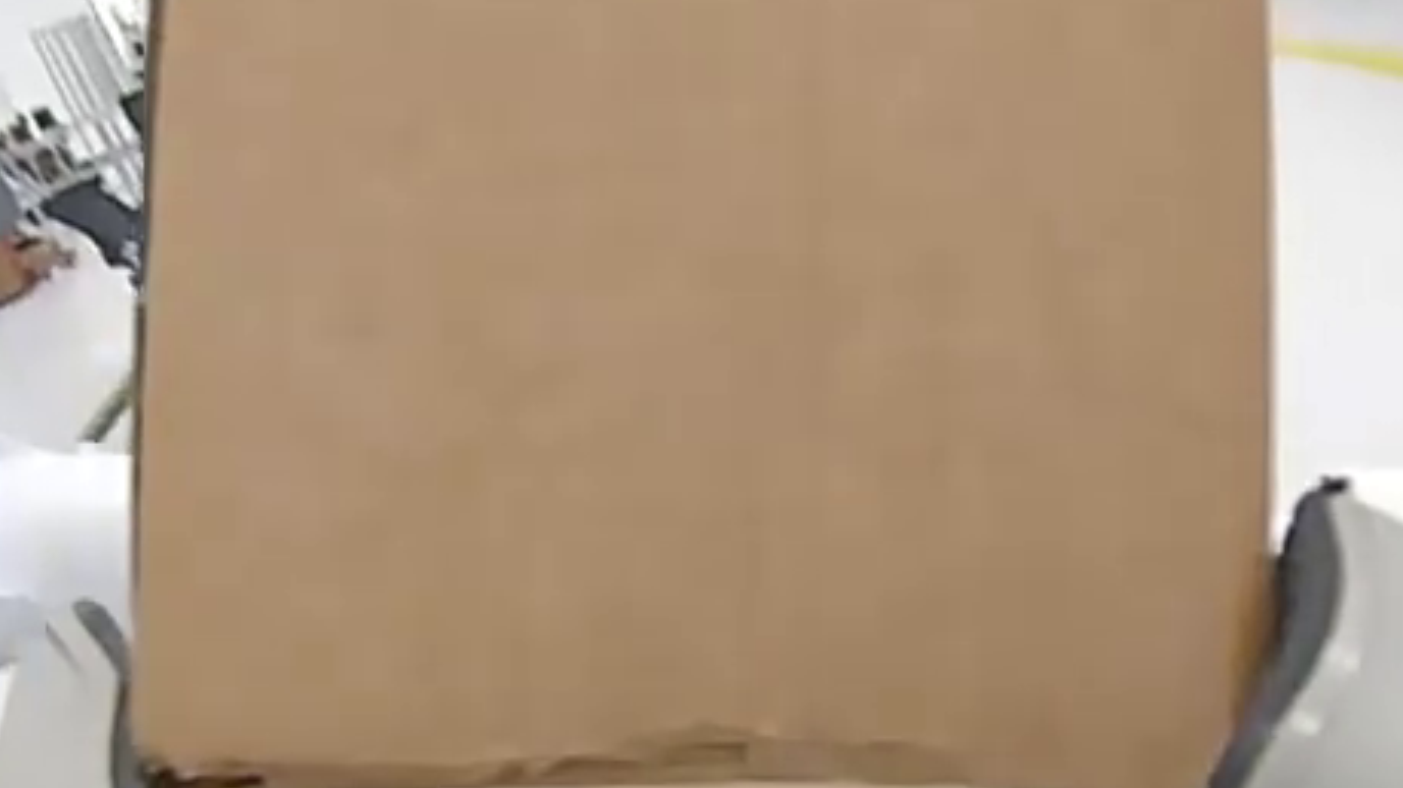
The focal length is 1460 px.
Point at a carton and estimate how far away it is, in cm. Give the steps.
Location: (698, 255)
Edges: (151, 244), (1273, 244)
Size in pixels = 1273 − 151 = 1122 px
Physical size ≈ 7.9 cm
Distance from the camera = focal length × physical size ÷ size in pixels = 1460 × 7.9 ÷ 1122 = 10.3 cm
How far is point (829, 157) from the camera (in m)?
0.10
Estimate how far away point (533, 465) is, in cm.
10.2
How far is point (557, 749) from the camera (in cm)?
10.1
